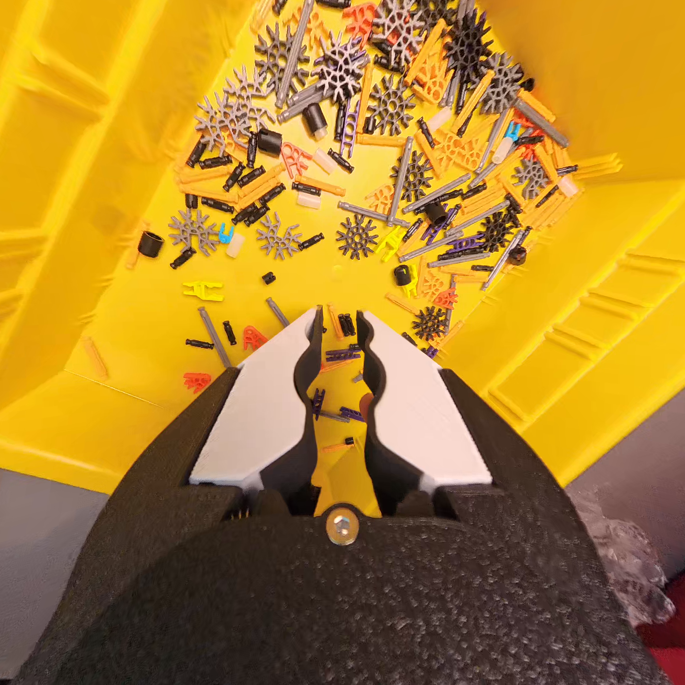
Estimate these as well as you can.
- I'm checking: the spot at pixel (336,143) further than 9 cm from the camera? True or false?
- True.
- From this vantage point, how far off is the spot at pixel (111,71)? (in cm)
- 7.9 cm.
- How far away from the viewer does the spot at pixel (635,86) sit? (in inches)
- 4.6 in.
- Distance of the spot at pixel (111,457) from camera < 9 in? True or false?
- True.
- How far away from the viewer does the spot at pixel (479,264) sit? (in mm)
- 179 mm.
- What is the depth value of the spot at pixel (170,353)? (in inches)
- 6.5 in.
